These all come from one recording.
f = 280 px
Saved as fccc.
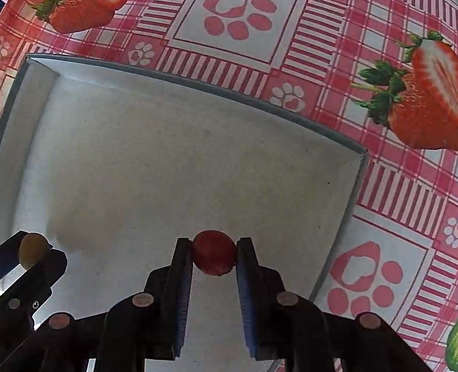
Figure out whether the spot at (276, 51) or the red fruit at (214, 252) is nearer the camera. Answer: the red fruit at (214, 252)
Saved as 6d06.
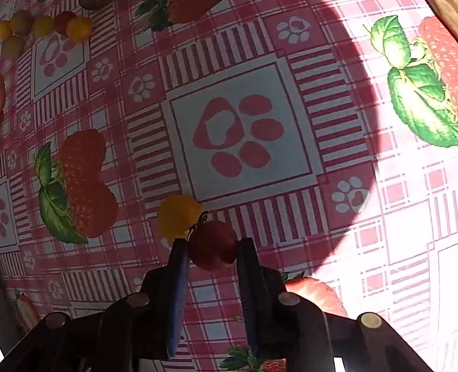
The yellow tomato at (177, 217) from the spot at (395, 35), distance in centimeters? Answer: approximately 15.7 cm
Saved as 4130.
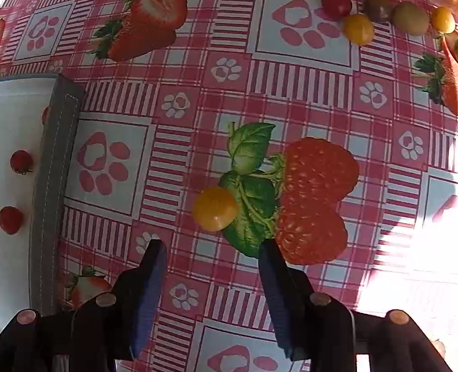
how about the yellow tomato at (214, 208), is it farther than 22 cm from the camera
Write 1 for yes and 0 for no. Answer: 0
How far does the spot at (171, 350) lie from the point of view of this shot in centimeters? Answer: approximately 16.6 cm
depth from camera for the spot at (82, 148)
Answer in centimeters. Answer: approximately 18.2 cm
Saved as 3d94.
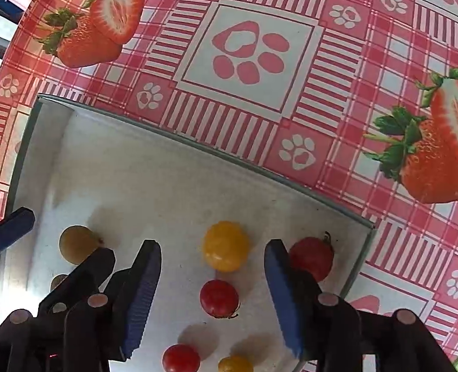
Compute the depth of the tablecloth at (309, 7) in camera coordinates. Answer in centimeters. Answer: approximately 14.1 cm
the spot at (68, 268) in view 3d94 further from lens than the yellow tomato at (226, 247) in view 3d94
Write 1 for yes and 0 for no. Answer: 1
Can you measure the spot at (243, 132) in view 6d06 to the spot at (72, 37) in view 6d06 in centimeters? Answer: approximately 15.0 cm
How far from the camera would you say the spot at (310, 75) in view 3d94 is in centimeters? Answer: approximately 14.0 cm
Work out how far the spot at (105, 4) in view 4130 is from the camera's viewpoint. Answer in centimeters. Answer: approximately 18.9 cm
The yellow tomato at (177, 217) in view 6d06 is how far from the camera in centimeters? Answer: approximately 13.6 cm
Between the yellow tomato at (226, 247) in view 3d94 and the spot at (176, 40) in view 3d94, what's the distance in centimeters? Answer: approximately 13.2 cm
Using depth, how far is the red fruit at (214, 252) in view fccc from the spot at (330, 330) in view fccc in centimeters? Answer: approximately 5.8 cm
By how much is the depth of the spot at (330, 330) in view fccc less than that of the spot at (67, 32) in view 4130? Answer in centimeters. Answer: 12.2 cm
